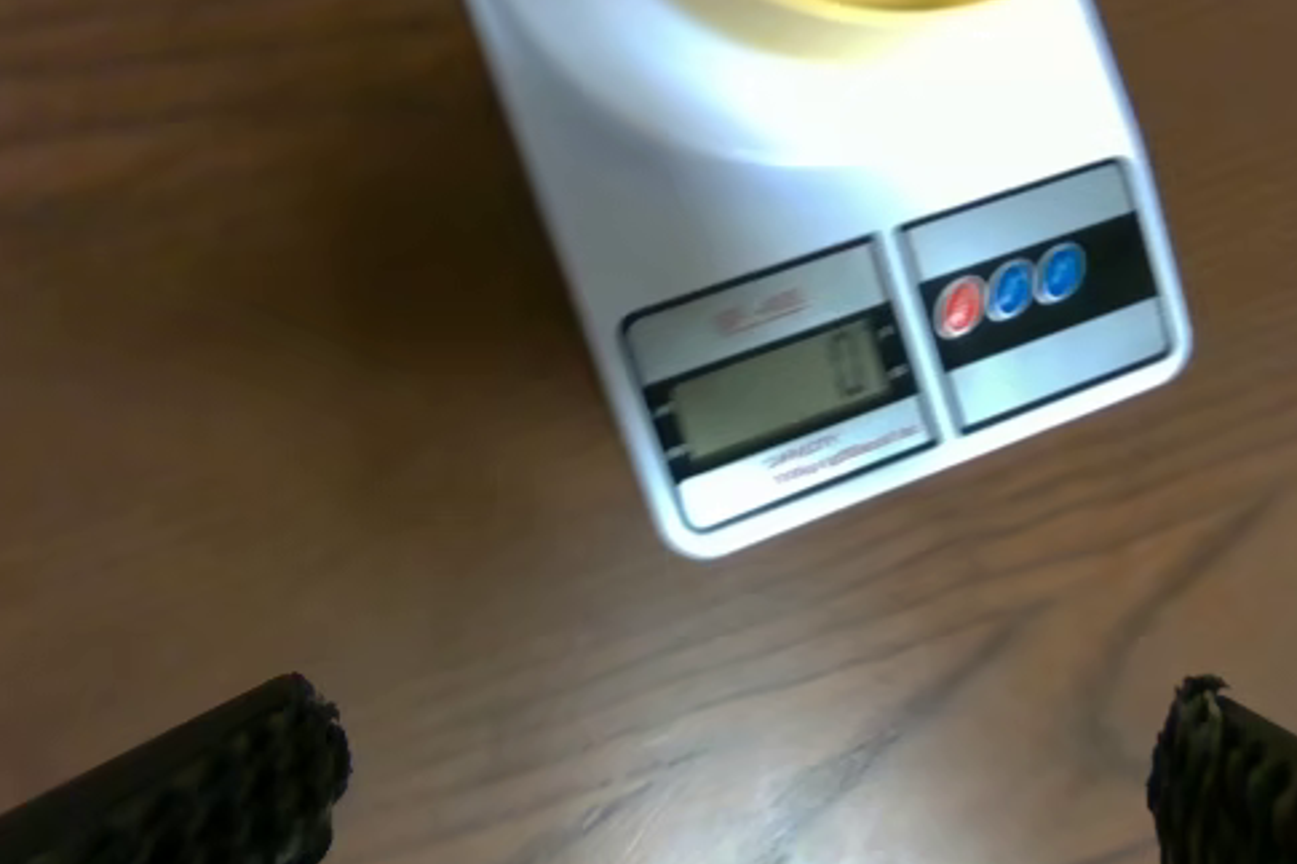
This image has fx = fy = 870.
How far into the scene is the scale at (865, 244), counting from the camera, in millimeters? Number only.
214
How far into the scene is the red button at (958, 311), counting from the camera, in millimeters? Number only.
220
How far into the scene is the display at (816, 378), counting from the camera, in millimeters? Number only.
213
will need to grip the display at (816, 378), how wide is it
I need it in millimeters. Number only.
20
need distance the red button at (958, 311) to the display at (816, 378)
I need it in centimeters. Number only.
4.1
